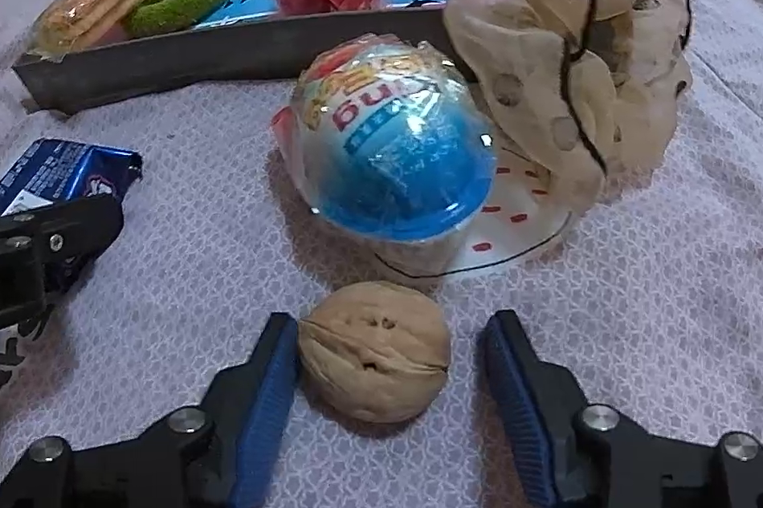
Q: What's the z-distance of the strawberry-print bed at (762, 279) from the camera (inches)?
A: 5in
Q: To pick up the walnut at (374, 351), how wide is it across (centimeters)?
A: 3cm
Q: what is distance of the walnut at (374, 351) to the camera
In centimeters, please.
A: 10cm
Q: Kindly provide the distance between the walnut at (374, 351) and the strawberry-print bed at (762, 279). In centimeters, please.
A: 12cm
